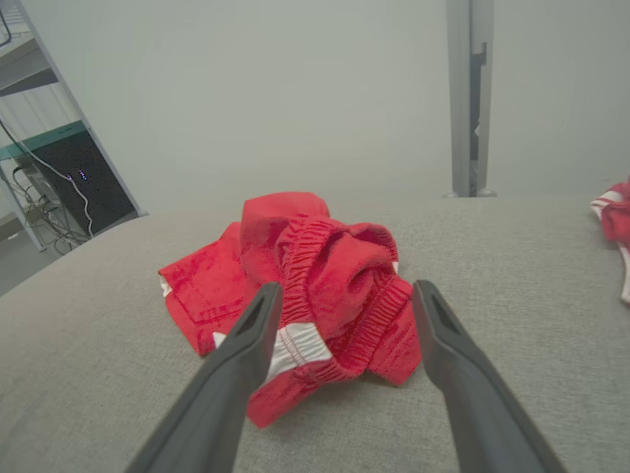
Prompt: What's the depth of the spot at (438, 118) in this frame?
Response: 0.605 metres

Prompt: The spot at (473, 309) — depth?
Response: 0.213 metres

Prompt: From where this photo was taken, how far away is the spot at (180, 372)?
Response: 0.238 metres

